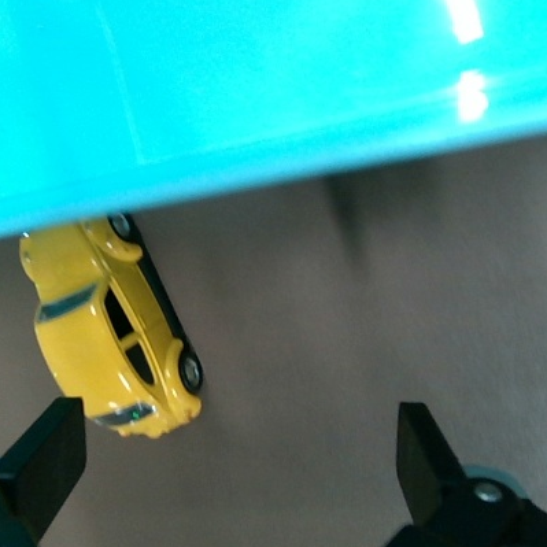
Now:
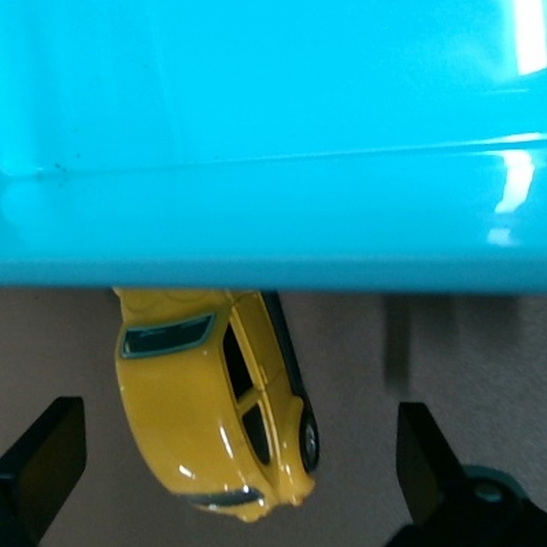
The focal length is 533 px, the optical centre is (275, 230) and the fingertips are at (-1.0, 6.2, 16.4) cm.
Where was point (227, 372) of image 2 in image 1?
[109, 321]
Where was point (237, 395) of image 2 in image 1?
[119, 336]
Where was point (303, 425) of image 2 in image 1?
[183, 359]
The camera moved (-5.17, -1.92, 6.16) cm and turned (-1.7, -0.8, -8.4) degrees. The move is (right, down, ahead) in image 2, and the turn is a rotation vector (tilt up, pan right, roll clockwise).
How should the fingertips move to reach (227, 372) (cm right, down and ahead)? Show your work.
Same point in image 1: (109, 321)
Lens distortion: small
Corrected for the turn = (109, 321) rotated by (1.7, 0.8, 8.4) degrees = (107, 280)
Disparity in x = 107 - 227 = -120 px
Pixels from centre = 107 - 275 = -168 px
Depth = (focal length · move right - pixels from centre · move ahead) / disparity = (533 · (-5.17) - (-168) · 6.16) / (-120) = (-2755.61 - (-1034.88)) / (-120) = -1720.73 / (-120) = 14.3 cm
Right of the camera = (x - centre x) · depth / focal length = (227 - 275) · 14.3 / 533 = -1.3 cm
Down from the camera = (y - centre y) · depth / focal length = (372 - 230) · 14.3 / 533 = 3.8 cm
Offset = (right, down, depth) - fingertips = (-1.3, 3.8, 14.3) - (-1.0, 6.2, 16.4) = (-0.3, -2.4, -2.1) cm
Between the fingers? no
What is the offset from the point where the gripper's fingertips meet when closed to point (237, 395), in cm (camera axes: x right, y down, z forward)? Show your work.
Same point in image 1: (119, 336)
Lens distortion: small
Corrected for the turn = (119, 336) rotated by (1.7, 0.8, 8.4) degrees = (115, 296)
Disparity in x = 115 - 237 = -122 px
Pixels from centre = 115 - 275 = -160 px
Depth = (focal length · move right - pixels from centre · move ahead) / disparity = (533 · (-5.17) - (-160) · 6.16) / (-122) = (-2755.61 - (-985.6)) / (-122) = -1770.01 / (-122) = 14.5 cm
Right of the camera = (x - centre x) · depth / focal length = (237 - 275) · 14.5 / 533 = -1.0 cm
Down from the camera = (y - centre y) · depth / focal length = (395 - 230) · 14.5 / 533 = 4.5 cm
Offset = (right, down, depth) - fingertips = (-1.0, 4.5, 14.5) - (-1.0, 6.2, 16.4) = (0.0, -1.7, -1.9) cm
Between the fingers? no
